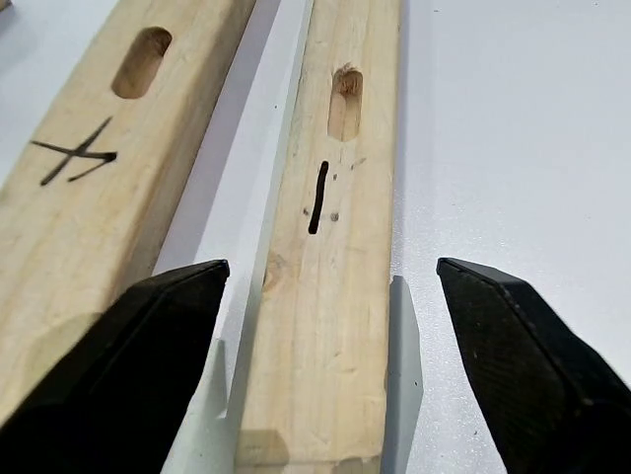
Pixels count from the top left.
Prompt: How far off is the cross-marked wooden leg @ <90, 197> from the dark stroke @ <318, 202>? A rough figure will do.
Response: 75 mm.

Prompt: At what distance from the camera does the surface at <312, 328> appear? A rough figure will do.
Response: 81 mm.

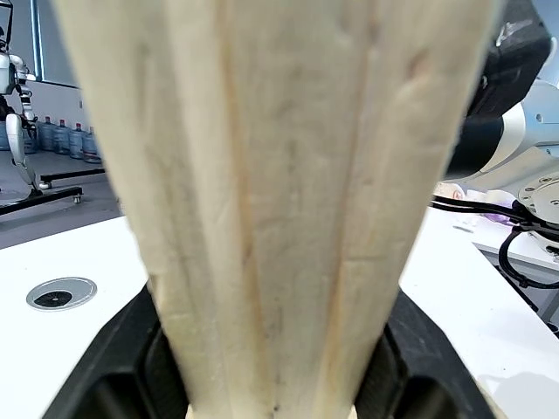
Prompt: How far off is the surface at <258, 168> from the surface at <301, 102>? A rough figure will do.
Response: 11 mm.

Prompt: At what distance from the camera does the surface at <317, 88> appear? A rough figure will do.
Response: 37 mm.

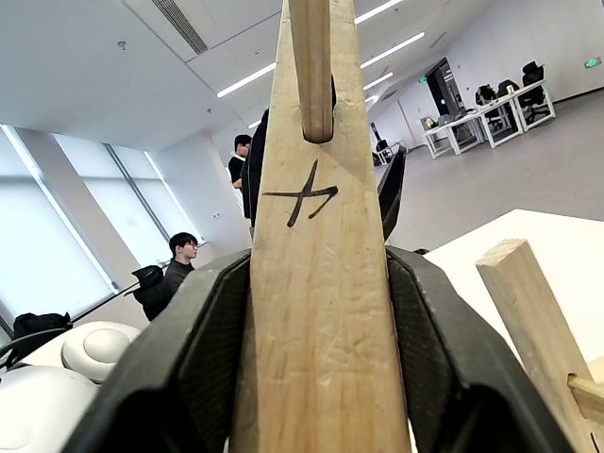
Prompt: How far off is the surface at <258, 306> from the held leg @ <322, 283>? A rough figure will do.
Response: 19 mm.

Prompt: At what distance from the camera does the surface at <562, 403> appear? A rough figure will do.
Response: 186 mm.

